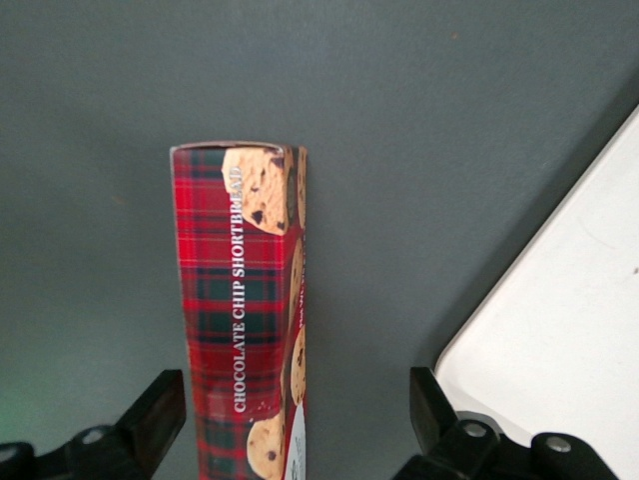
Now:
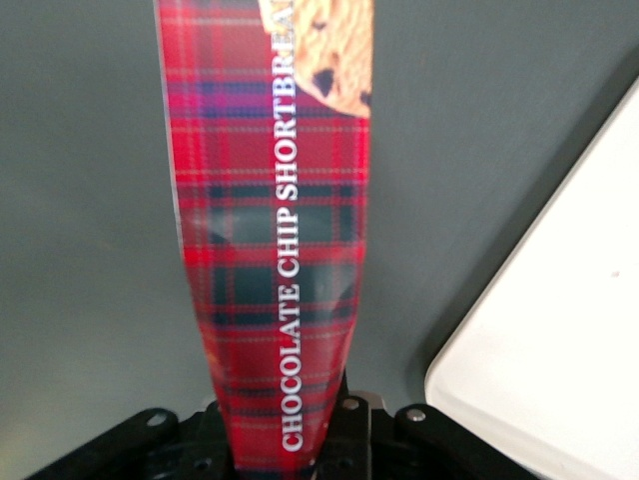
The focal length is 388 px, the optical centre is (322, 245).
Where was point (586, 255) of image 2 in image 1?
[591, 251]
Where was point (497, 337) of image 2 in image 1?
[504, 328]
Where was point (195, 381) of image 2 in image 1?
hidden
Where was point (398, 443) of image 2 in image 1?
on the gripper
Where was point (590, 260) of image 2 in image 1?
[595, 256]
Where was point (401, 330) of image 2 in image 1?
[412, 316]
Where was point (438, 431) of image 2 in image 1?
on the gripper
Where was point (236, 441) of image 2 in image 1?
on the gripper
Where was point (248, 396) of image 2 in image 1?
on the gripper
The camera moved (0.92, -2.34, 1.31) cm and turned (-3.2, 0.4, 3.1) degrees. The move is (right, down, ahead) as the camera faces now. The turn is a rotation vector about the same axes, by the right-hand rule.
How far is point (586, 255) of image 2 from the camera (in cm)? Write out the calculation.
Same point in image 1: (591, 251)
Lens distortion: small
Without the rotation = (591, 251) rotated by (3.2, -0.4, -3.1) degrees = (587, 215)
Disparity in y = 215 − 255 = -40 px
Pixels from centre = 215 − 245 = -30 px
Depth = (focal length × move down − pixels from centre × move ahead) ÷ disparity = (388 × (-2.34) − (-30) × 1.31) ÷ (-40) = (-907.92 − (-39.3)) ÷ (-40) = -868.62 ÷ (-40) = 21.7 cm
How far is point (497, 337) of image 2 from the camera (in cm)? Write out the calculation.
Same point in image 1: (504, 328)
Lens distortion: small
Without the rotation = (504, 328) rotated by (3.2, -0.4, -3.1) degrees = (503, 296)
Disparity in y = 296 − 337 = -41 px
Pixels from centre = 296 − 245 = 51 px
Depth = (focal length × move down − pixels from centre × move ahead) ÷ disparity = (388 × (-2.34) − 51 × 1.31) ÷ (-41) = (-907.92 − 66.81) ÷ (-41) = -974.73 ÷ (-41) = 23.8 cm
